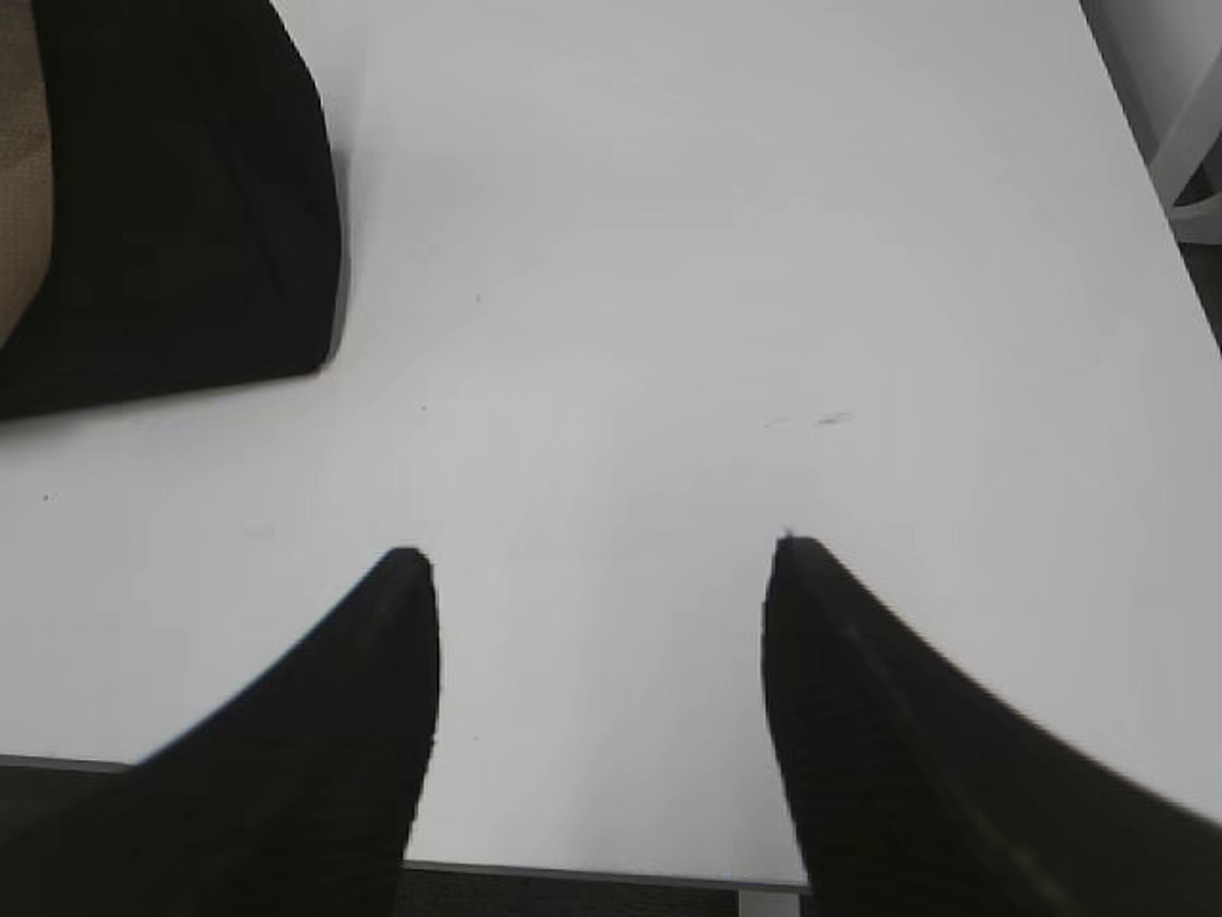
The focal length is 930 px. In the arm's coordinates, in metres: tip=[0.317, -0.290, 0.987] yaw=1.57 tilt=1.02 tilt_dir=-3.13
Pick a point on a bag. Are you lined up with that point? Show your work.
Bag: pixel (172, 191)
Spot straight below the gripper: (612, 883)
Gap right in the image: about -0.160 m
Gap up in the image: about 0.226 m
Image right, in the arm's axes = (cos(yaw), sin(yaw)) = (cos(1.57), sin(1.57)) = (0.001, 1.000)
Image up, in the arm's axes = (-sin(yaw), cos(yaw)) = (-1.000, 0.001)
Move = gap right * image right + gap up * image up = -0.160 * (0.001, 1.000) + 0.226 * (-1.000, 0.001) = (-0.226, -0.160) m
Target = tip + move = (0.317, -0.290) + (-0.226, -0.160) = (0.091, -0.450) m
Length of the move = sqrt((-0.226)^2 + (-0.160)^2) = 0.277 m
Lined up (within 0.02 m)? 0.277 >= 0.02, so no
